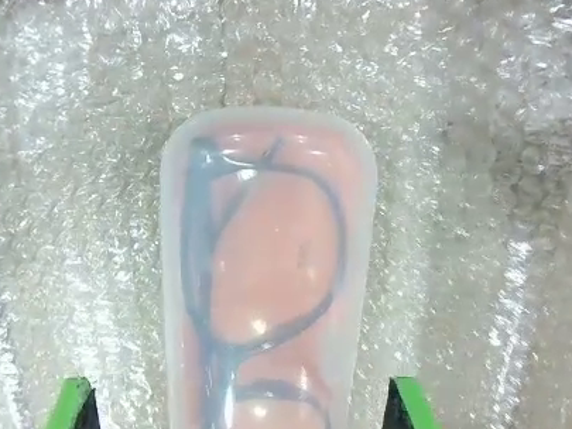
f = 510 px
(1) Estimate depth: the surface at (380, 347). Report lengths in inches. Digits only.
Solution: 7
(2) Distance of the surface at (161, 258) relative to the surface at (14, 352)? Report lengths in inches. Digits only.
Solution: 3
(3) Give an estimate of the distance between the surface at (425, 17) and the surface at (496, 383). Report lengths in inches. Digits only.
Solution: 5
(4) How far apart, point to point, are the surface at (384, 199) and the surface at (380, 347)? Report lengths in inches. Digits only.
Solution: 2
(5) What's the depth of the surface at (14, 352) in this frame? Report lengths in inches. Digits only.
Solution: 7
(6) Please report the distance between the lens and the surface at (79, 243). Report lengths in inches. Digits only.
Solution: 6
